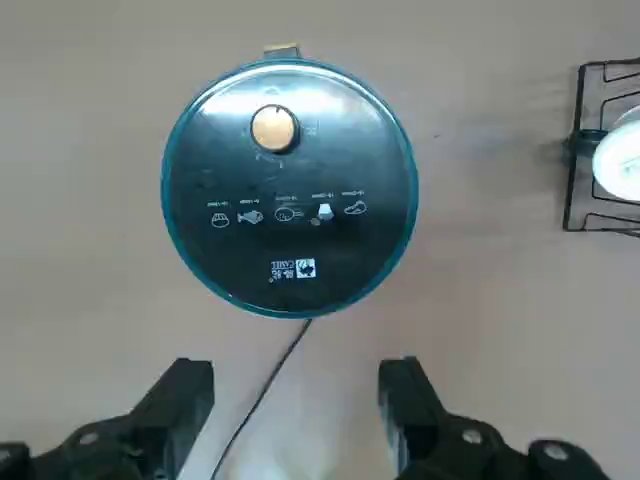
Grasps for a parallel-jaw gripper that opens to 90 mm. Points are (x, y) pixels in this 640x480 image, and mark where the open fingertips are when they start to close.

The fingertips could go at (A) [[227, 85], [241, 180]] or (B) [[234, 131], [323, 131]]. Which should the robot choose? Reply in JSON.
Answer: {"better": "B", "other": "misses"}

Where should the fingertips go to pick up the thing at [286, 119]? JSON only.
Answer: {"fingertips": [[244, 131], [313, 131]]}

